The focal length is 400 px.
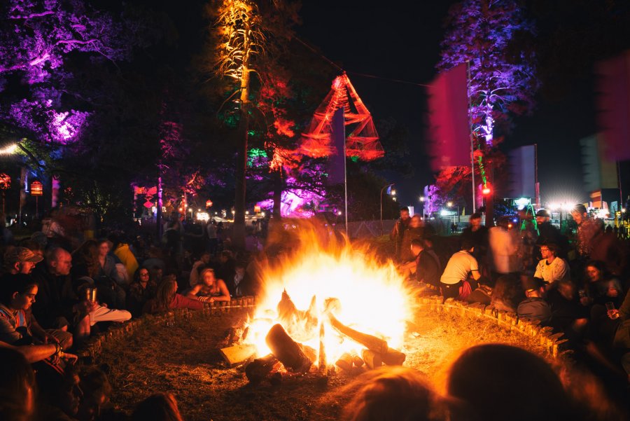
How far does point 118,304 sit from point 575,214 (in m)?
8.61

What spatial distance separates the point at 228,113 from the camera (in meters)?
15.6

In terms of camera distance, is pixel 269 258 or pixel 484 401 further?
pixel 269 258

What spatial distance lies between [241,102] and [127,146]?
6.40m

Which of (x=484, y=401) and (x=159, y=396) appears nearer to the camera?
(x=484, y=401)

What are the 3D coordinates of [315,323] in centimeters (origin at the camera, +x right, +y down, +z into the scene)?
(1, 161, 577)

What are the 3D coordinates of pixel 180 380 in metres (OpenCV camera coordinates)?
(-1.51, 1.91, 4.54)

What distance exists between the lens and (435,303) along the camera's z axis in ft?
23.9

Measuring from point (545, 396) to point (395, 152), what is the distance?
26.7m

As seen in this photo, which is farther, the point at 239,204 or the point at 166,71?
the point at 166,71

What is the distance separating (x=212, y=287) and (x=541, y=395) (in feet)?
22.3

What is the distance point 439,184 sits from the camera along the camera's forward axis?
2627 cm

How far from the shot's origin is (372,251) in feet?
45.3

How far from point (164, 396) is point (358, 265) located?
25.1 ft

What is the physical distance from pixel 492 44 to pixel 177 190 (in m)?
18.9

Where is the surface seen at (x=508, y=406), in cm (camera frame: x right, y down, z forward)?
(57, 58, 119)

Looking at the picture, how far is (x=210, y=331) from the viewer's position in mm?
6410

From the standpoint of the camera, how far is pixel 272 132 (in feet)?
58.4

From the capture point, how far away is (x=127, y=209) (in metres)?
20.3

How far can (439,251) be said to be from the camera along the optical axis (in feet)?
48.1

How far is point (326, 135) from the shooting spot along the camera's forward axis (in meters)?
14.0

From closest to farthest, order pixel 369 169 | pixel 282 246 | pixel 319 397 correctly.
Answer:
pixel 319 397, pixel 282 246, pixel 369 169

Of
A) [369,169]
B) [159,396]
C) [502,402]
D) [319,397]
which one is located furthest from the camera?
[369,169]
